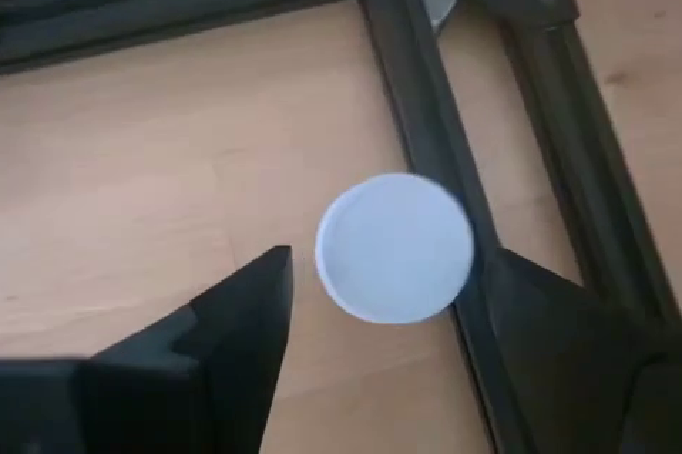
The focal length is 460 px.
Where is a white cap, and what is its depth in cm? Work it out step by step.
Pixel: (395, 242)
Endpoints: (315, 248), (473, 248)
Apparent size = 473 - 315 = 158 px
True size ≈ 3.6 cm
Depth = focal length × true size / apparent size = 460 × 3.6 / 158 = 10.5 cm
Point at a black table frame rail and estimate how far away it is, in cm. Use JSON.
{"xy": [2, 32], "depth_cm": 16.8}
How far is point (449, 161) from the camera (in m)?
0.168
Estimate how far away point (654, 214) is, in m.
0.176
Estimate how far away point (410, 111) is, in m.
0.172
